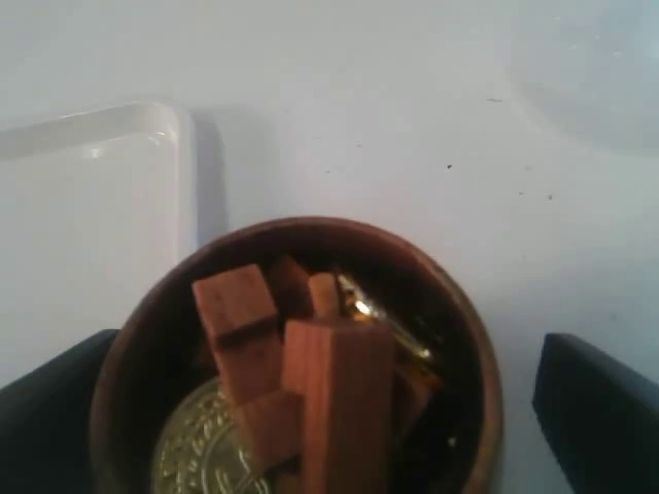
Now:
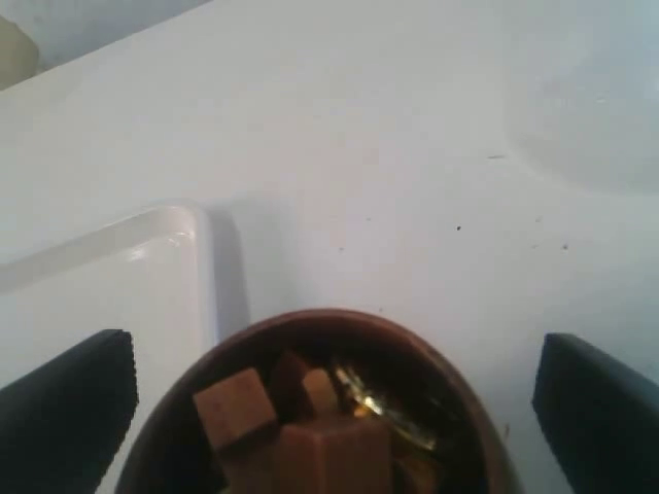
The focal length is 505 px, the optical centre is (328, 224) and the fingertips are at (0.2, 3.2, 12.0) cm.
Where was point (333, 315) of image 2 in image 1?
[339, 225]
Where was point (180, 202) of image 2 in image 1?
[163, 100]
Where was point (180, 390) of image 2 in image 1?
[175, 279]
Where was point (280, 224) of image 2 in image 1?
[267, 138]
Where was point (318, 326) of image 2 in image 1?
[321, 234]
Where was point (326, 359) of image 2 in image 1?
[326, 267]
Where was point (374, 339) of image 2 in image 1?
[377, 252]
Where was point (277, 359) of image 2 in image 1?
[273, 263]
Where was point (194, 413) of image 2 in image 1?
[189, 301]
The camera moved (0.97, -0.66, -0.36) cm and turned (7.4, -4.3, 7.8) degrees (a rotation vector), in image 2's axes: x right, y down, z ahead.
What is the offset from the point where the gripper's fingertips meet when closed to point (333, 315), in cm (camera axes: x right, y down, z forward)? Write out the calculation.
Same point in image 1: (339, 225)
Lens distortion: small
With the camera's turn undone = (339, 225) rotated by (-7.4, 4.3, -7.8) degrees = (382, 286)
Shift in x = 382 - 333 = 49 px
Pixels from centre = 382 - 328 = 54 px
Depth = (focal length * move right - pixels from centre * move ahead) / shift = (505 * 0.97 - 54 * (-0.36)) / 49 = (489.85 - (-19.44)) / 49 = 509.29 / 49 = 10.4 cm
Right of the camera = (x - centre x) * depth / focal length = (333 - 328) * 10.4 / 505 = 0.1 cm
Down from the camera = (y - centre y) * depth / focal length = (315 - 224) * 10.4 / 505 = 1.9 cm
Offset = (right, down, depth) - fingertips = (0.1, 1.9, 10.4) - (0.2, 3.2, 12.0) = (-0.1, -1.3, -1.6) cm
Is that point where the fingertips would close? maybe
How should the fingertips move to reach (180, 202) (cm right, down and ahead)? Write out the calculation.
Same point in image 1: (163, 100)
Lens distortion: small
With the camera's turn undone = (163, 100) rotated by (-7.4, 4.3, -7.8) degrees = (197, 189)
Shift in x = 197 - 180 = 17 px
Pixels from centre = 197 - 328 = -131 px
Depth = (focal length * move right - pixels from centre * move ahead) / shift = (505 * 0.97 - (-131) * (-0.36)) / 17 = (489.85 - 47.16) / 17 = 442.69 / 17 = 26.0 cm
Right of the camera = (x - centre x) * depth / focal length = (180 - 328) * 26.0 / 505 = -7.6 cm
Down from the camera = (y - centre y) * depth / focal length = (202 - 224) * 26.0 / 505 = -1.1 cm
Offset = (right, down, depth) - fingertips = (-7.6, -1.1, 26.0) - (0.2, 3.2, 12.0) = (-7.8, -4.3, 14.0) cm
Is that point where the fingertips would close? no
